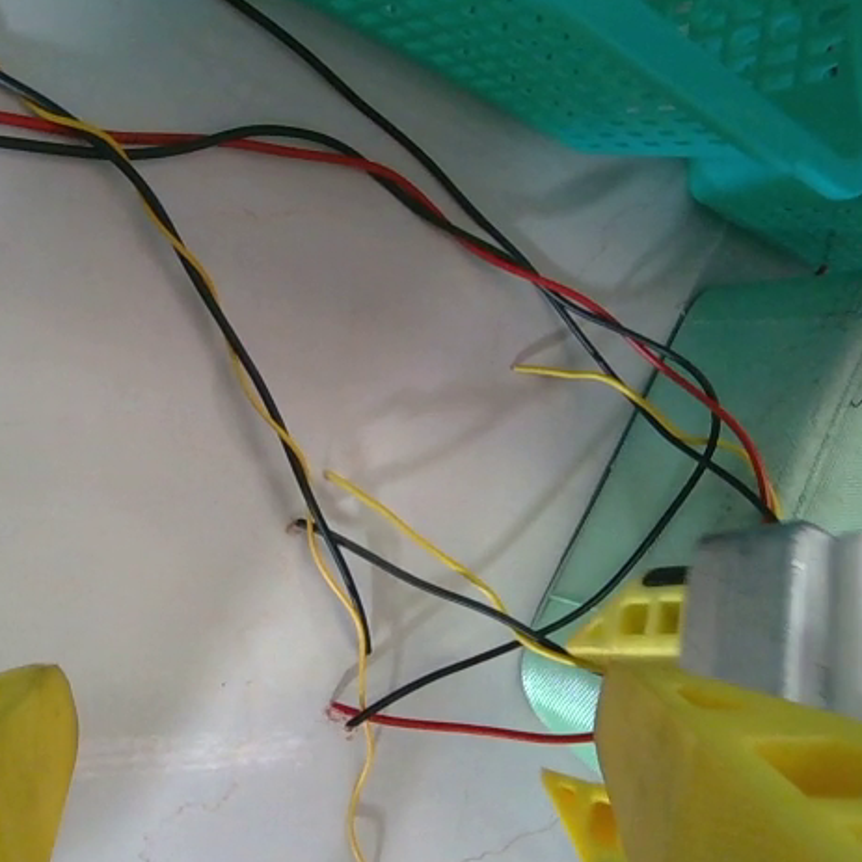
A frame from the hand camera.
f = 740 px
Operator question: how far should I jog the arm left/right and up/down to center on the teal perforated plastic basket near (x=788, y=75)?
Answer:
17.1 centimeters to the right, then 7.4 centimeters up
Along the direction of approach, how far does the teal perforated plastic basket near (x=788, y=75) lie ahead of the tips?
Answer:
23.3 centimeters
